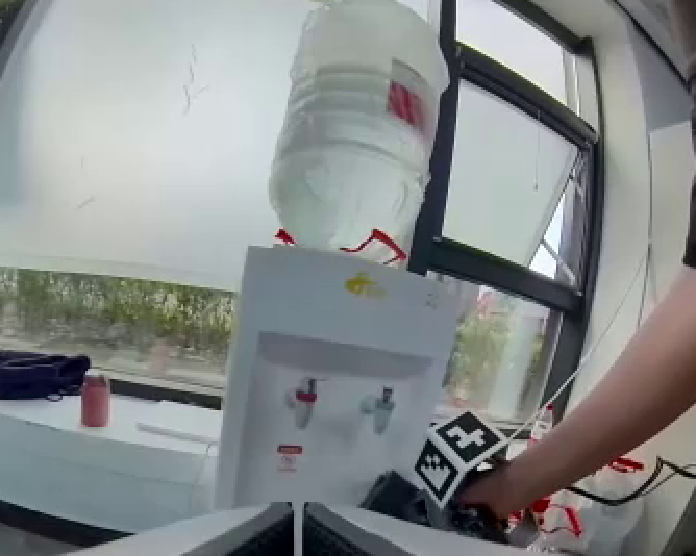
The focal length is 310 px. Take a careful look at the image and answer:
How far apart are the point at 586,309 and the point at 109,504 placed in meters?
1.941

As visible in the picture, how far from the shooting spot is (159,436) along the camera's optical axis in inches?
24.71

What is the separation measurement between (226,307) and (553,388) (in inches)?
59.97

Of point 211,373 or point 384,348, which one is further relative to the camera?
point 211,373

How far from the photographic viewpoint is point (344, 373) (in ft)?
1.283

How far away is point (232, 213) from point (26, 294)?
81.7 centimetres

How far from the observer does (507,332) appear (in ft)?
4.535

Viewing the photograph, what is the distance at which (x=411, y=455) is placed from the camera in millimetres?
433

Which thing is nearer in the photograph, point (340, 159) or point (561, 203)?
point (340, 159)

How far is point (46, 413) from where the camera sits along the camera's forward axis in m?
0.544

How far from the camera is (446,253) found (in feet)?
3.759

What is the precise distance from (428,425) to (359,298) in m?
0.229

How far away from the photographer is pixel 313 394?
0.361 metres

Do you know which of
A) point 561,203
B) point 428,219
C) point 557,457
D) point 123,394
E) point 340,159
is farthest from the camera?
point 561,203

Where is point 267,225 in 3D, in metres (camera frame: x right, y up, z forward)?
(-0.258, 0.177, 1.028)

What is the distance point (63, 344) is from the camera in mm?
826

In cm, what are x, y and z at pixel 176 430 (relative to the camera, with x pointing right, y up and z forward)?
(-44.2, -38.4, 67.1)

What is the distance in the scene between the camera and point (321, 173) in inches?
17.43

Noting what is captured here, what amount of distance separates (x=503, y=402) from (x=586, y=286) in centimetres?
67.6

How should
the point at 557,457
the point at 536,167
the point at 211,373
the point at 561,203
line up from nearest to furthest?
the point at 557,457, the point at 211,373, the point at 536,167, the point at 561,203

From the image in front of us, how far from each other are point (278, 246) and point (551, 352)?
5.194 ft

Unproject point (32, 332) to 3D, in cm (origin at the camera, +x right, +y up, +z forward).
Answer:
(-112.2, -13.5, 79.1)

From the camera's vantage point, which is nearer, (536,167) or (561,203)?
(536,167)
